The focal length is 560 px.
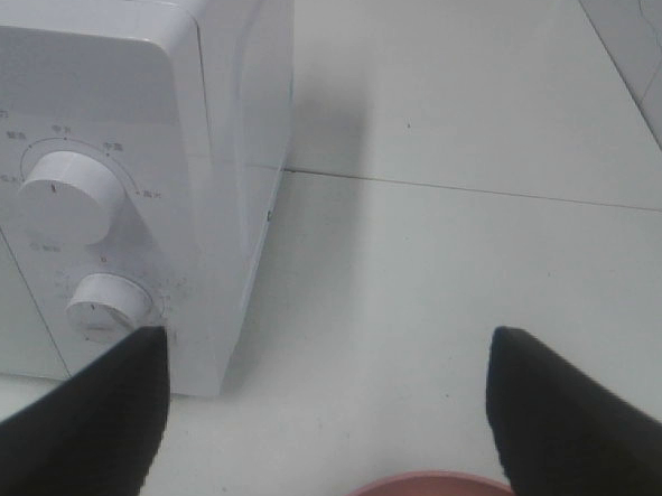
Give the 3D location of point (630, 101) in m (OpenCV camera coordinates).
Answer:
(0.371, -0.183, 0.694)

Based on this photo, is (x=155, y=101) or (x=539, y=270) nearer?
(x=155, y=101)

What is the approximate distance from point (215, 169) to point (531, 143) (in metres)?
0.445

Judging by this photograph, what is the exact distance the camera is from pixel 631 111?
68.1cm

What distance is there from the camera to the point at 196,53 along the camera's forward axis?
0.218 metres

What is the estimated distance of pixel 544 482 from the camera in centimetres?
9.9

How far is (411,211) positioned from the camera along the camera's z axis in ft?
1.714

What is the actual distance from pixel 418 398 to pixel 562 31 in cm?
67.3

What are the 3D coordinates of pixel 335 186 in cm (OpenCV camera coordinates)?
(0.4, -6.0, 53.8)

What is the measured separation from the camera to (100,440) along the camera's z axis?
8.7 centimetres

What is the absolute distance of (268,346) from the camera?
0.409 m

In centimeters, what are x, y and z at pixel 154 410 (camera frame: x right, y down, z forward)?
(-3.4, 3.1, 11.0)

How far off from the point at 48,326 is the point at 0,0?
0.181m

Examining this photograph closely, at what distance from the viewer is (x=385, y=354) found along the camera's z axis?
411 millimetres

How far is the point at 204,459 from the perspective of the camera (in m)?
0.350

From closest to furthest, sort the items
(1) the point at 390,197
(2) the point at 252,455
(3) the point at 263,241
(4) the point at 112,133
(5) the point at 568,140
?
(4) the point at 112,133 < (2) the point at 252,455 < (3) the point at 263,241 < (1) the point at 390,197 < (5) the point at 568,140

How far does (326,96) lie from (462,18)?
32.0 centimetres

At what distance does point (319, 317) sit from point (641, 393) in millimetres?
236

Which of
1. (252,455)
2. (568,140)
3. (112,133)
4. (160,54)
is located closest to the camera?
(160,54)

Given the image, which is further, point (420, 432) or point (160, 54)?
point (420, 432)

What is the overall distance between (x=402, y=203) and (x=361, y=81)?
221 millimetres

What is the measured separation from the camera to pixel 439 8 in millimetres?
848
